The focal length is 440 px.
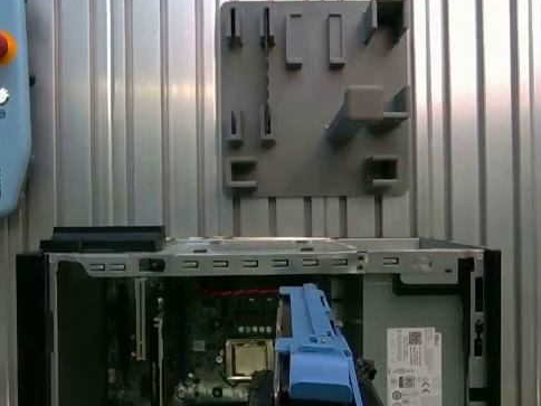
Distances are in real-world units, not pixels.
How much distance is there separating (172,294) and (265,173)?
16.1cm

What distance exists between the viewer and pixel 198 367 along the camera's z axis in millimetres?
477

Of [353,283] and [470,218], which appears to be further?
[470,218]

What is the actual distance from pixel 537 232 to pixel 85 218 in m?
0.510

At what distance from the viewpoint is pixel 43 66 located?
0.504 m

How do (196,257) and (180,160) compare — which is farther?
(180,160)

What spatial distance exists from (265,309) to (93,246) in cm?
20.1

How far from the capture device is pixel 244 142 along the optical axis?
0.488 meters

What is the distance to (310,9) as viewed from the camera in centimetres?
49.1

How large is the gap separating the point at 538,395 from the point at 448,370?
0.800 feet

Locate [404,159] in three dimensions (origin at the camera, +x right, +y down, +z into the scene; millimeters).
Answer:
(149, -48, 489)

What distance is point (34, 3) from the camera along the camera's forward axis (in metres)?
0.506

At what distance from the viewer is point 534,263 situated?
0.488 metres

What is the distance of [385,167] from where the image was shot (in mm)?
470

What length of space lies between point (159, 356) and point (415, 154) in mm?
342

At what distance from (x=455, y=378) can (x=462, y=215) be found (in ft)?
0.699

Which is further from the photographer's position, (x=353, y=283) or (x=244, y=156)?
(x=244, y=156)

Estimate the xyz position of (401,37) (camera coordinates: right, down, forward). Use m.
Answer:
(0.147, -0.185, 0.492)

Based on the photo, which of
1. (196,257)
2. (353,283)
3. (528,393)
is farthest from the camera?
(528,393)

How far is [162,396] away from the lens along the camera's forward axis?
41.0cm

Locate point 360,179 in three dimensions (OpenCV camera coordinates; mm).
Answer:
(100, -26, 489)

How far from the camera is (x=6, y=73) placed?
46.0 cm

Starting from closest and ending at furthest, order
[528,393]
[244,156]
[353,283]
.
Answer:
[353,283]
[244,156]
[528,393]
